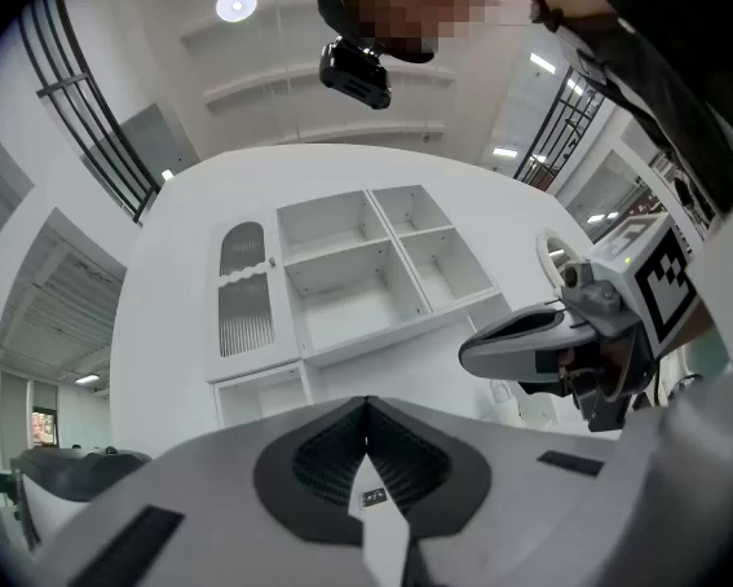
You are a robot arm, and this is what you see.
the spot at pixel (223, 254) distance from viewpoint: 63 cm
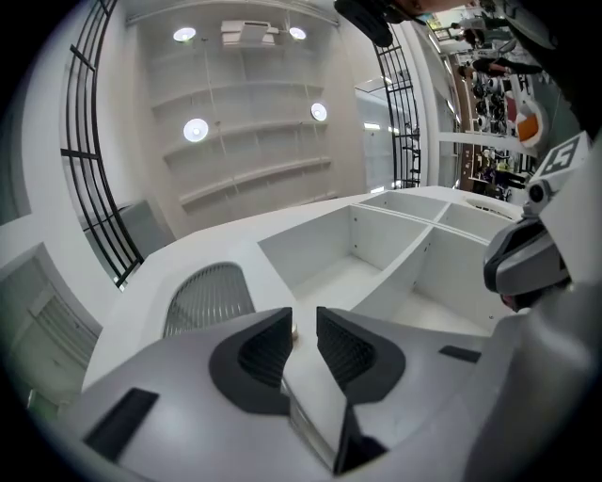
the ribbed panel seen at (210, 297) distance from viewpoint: 22 cm
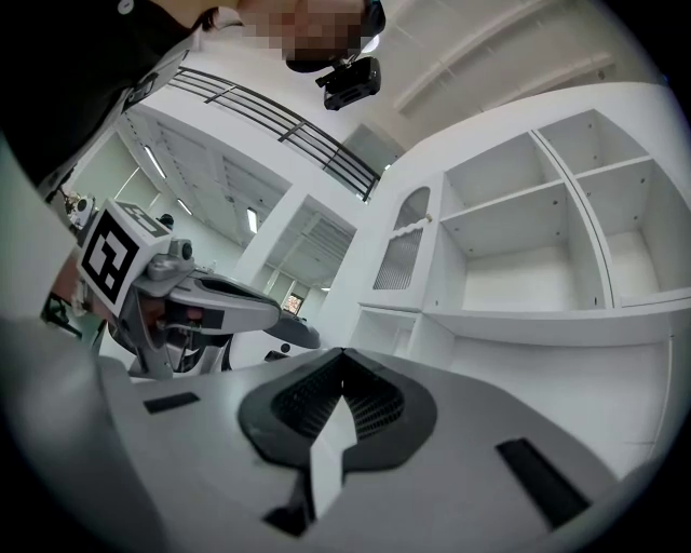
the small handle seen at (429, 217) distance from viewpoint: 51 cm
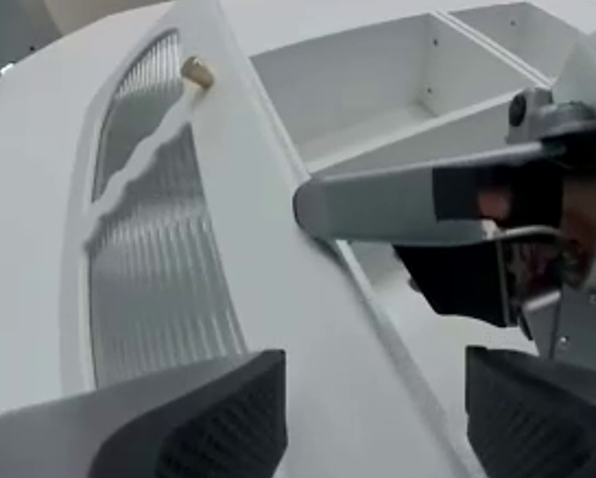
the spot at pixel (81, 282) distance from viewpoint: 34 cm
